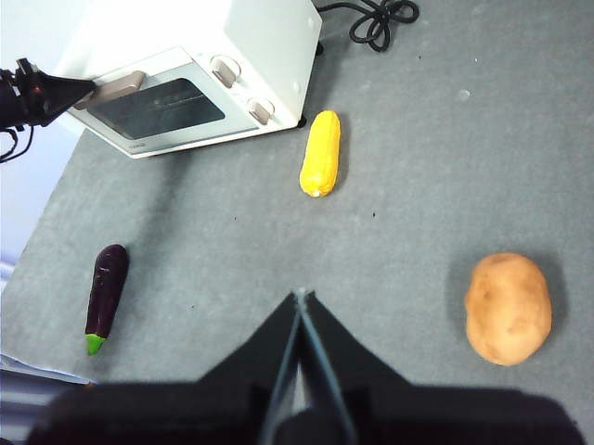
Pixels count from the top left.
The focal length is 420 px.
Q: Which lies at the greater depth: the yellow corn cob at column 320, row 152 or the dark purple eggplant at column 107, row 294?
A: The dark purple eggplant.
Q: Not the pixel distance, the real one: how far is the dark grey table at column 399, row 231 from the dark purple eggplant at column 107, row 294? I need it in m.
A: 0.446 metres.
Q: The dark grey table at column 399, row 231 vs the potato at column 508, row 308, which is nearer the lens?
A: The potato.
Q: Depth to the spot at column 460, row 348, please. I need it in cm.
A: 38.6 centimetres.
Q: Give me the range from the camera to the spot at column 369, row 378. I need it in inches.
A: 3.2 inches.
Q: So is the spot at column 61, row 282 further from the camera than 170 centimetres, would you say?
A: Nope.
